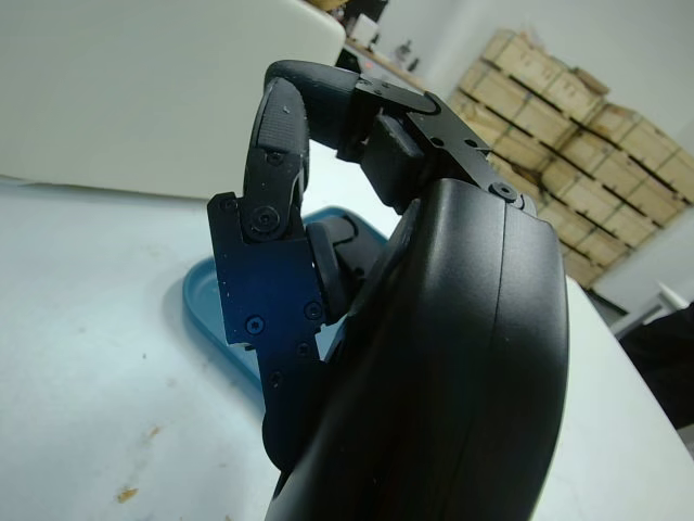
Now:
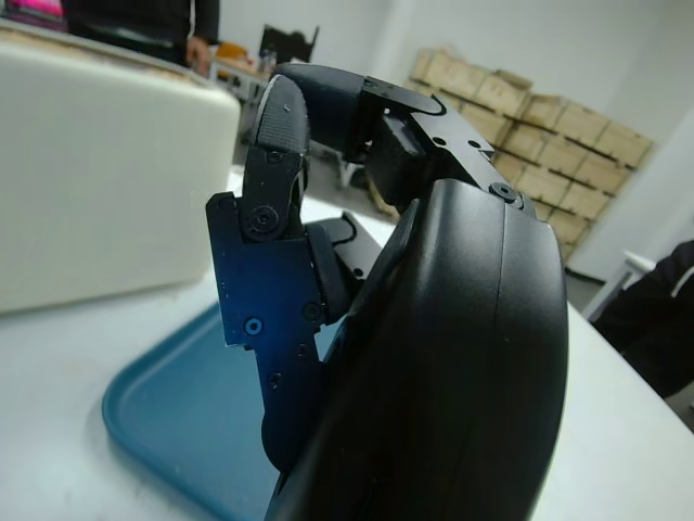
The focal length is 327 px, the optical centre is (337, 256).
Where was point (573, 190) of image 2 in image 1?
[621, 212]
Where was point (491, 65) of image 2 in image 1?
[570, 61]
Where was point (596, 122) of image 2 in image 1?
[666, 146]
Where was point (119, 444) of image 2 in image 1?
[193, 323]
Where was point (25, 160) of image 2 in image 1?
[151, 42]
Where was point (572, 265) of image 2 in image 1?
[596, 287]
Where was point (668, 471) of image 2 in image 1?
[663, 486]
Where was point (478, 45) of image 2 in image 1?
[562, 36]
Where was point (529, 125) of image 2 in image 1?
[595, 134]
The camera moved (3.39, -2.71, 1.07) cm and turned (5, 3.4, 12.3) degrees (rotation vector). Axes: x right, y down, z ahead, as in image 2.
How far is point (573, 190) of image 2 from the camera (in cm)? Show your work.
Same point in image 1: (621, 212)
Lens distortion: small
With the camera's turn undone = (621, 212) rotated by (-5, -3.4, -12.3) degrees = (573, 188)
Disparity in y = 188 - 190 = -2 px, too small to triangulate
Depth ≈ 330.6 cm
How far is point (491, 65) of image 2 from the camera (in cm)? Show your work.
Same point in image 1: (570, 61)
Lens distortion: small
With the camera's turn undone = (570, 61) rotated by (-5, -3.4, -12.3) degrees = (492, 65)
Disparity in x = 492 - 491 = 1 px, too small to triangulate
Depth ≈ 315.4 cm
